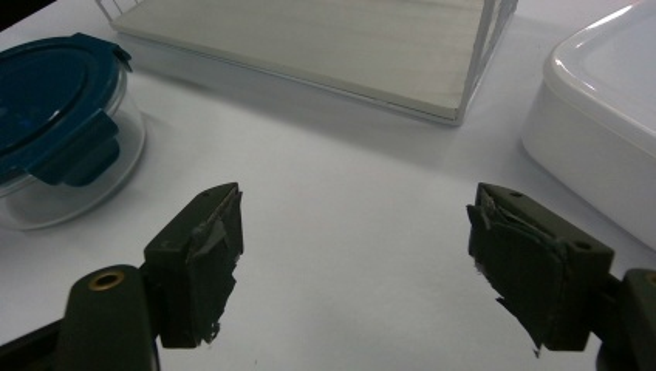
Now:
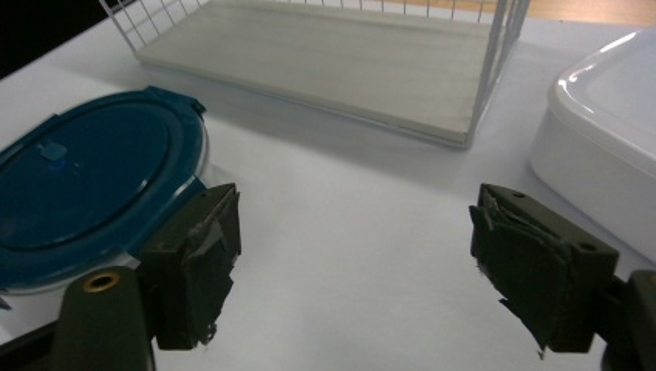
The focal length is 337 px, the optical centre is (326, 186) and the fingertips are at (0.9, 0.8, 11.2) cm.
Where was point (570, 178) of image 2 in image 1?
[563, 157]
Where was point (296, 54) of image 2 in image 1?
[282, 26]
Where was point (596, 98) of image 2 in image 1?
[594, 72]
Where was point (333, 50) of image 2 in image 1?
[321, 22]
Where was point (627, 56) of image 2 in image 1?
[623, 30]
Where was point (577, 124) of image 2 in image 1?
[574, 99]
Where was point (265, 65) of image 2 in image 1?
[248, 37]
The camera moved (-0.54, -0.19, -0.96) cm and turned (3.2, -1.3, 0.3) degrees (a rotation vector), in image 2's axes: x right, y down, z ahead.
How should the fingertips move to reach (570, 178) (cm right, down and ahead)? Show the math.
Match in image 1: (563, 157)
Lens distortion: small
Without the rotation = (563, 157) rotated by (-3.2, 1.3, -0.3) degrees = (574, 174)
Disparity in x = 574 − 570 = 4 px, too small to triangulate
Depth ≈ 19.2 cm
Right of the camera = (x − centre x) × depth ÷ focal length = (570 − 326) × 19.2 ÷ 337 = 13.9 cm
Down from the camera = (y − centre y) × depth ÷ focal length = (178 − 186) × 19.2 ÷ 337 = -0.5 cm
Offset = (right, down, depth) − fingertips = (13.9, -0.5, 19.2) − (0.9, 0.8, 11.2) = (13.0, -1.3, 8.0) cm
Between the fingers? no
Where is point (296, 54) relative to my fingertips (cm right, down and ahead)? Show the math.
Match in image 1: (282, 26)
Lens distortion: small
Without the rotation = (282, 26) rotated by (-3.2, 1.3, -0.3) degrees = (290, 49)
Disparity in x = 290 − 296 = -6 px, too small to triangulate
Depth ≈ 33.5 cm
Right of the camera = (x − centre x) × depth ÷ focal length = (296 − 326) × 33.5 ÷ 337 = -3.0 cm
Down from the camera = (y − centre y) × depth ÷ focal length = (54 − 186) × 33.5 ÷ 337 = -13.1 cm
Offset = (right, down, depth) − fingertips = (-3.0, -13.1, 33.5) − (0.9, 0.8, 11.2) = (-3.9, -13.9, 22.3) cm
Between the fingers? no
